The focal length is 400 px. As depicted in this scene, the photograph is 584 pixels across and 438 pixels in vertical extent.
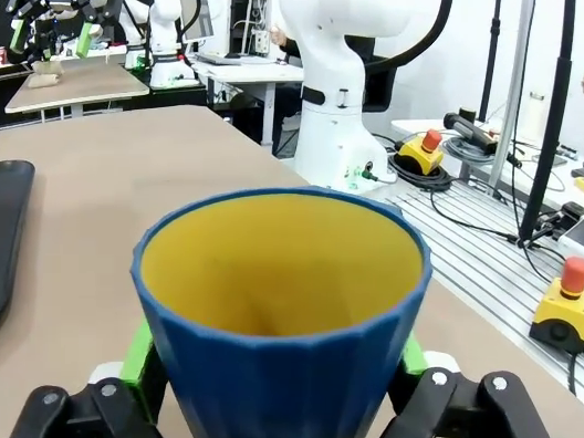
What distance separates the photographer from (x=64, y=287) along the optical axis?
25.5 centimetres

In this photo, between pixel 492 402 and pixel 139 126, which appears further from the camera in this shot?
pixel 139 126

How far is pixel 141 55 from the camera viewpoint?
7.079 ft

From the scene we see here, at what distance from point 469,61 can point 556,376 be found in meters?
2.306

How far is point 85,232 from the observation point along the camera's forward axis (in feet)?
1.054

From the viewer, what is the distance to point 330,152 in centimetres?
70.6

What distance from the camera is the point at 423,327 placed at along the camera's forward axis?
0.819ft

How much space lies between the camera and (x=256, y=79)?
72.90 inches

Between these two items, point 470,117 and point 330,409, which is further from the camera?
point 470,117

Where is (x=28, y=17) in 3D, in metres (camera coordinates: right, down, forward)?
(-0.317, -0.244, 0.365)

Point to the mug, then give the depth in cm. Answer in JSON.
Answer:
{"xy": [280, 358], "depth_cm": 7.1}

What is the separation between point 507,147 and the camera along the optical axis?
0.769 metres

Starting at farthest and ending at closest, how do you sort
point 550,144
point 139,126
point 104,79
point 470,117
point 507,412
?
point 104,79, point 470,117, point 139,126, point 550,144, point 507,412

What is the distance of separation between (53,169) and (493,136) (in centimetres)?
95.9

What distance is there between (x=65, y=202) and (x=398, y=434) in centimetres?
39.1

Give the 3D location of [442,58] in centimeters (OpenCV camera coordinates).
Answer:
(99.8, -104.3, 235.5)

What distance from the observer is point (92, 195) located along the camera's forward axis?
387 mm

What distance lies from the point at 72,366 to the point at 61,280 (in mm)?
89
